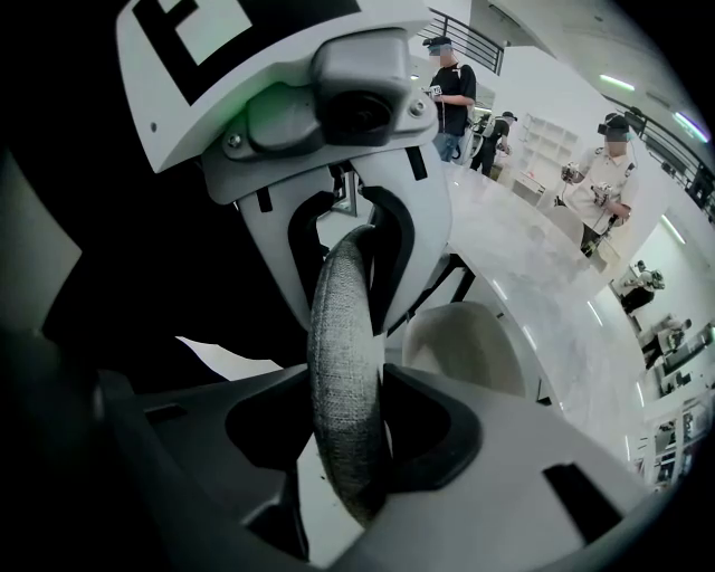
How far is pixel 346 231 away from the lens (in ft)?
4.832

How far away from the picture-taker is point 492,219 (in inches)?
12.09

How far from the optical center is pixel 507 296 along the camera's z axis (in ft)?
0.553

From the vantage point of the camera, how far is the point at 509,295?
0.558ft

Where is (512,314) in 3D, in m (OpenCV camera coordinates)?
(0.176, 0.034, 0.151)

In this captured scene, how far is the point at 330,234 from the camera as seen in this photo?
56.72 inches

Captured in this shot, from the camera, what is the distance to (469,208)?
1.072 feet

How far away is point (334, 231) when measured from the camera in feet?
4.799

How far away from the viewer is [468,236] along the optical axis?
9.63 inches

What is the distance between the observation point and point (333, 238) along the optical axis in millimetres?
1403
